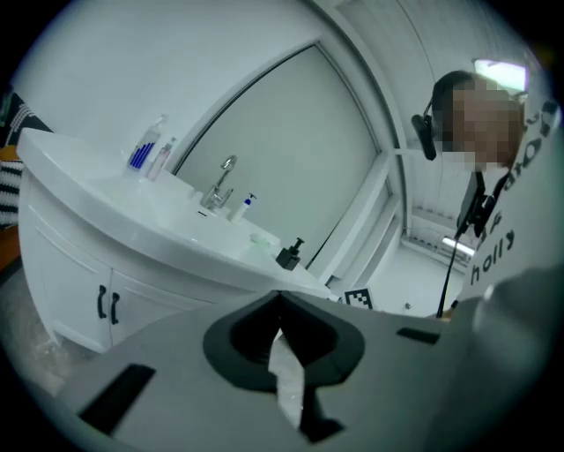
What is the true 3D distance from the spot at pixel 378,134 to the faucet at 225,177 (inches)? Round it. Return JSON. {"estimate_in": 77}
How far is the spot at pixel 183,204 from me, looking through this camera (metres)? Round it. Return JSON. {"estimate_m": 0.46}
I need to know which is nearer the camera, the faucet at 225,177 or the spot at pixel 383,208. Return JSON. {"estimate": "faucet at 225,177"}
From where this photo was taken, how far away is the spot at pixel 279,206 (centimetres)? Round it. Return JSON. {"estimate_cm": 106}
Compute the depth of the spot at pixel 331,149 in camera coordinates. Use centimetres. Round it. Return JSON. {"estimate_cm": 111}
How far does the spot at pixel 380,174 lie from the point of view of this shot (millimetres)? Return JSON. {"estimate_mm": 1408}
